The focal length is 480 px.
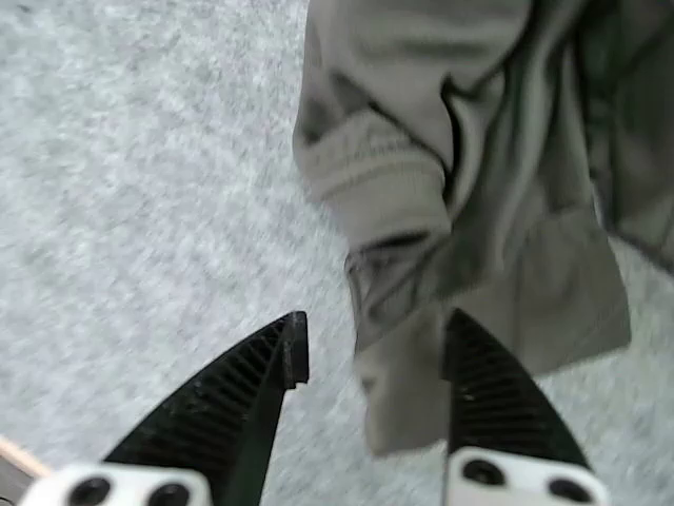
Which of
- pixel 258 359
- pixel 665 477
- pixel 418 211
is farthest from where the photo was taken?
pixel 665 477

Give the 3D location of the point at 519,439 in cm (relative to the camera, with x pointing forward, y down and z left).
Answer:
(8.5, 3.3, -3.4)

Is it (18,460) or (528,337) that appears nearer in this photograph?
(528,337)

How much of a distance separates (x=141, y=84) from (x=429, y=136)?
0.323ft

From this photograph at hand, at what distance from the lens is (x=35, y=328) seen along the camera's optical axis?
19.7 centimetres

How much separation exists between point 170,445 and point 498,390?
64 millimetres

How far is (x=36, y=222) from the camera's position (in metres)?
0.184

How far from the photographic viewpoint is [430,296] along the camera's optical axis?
0.523 ft

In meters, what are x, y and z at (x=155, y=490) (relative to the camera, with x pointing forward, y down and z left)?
(0.071, 0.036, 0.025)

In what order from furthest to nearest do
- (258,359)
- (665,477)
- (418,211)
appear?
(665,477), (418,211), (258,359)

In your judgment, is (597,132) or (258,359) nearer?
(258,359)

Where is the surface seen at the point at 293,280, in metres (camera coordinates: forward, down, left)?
(0.180, 0.012, 0.012)

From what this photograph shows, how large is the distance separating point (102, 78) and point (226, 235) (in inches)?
2.67

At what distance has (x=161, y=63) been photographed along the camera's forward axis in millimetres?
162

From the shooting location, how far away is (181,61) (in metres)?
0.161

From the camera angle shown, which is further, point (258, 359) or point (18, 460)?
point (18, 460)

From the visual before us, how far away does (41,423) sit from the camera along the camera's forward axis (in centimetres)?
21.0

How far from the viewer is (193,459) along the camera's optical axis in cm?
8.2

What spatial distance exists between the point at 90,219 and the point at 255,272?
0.065 meters

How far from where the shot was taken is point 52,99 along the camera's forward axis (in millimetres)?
170

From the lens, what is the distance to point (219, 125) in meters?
0.166

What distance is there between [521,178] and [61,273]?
173 mm
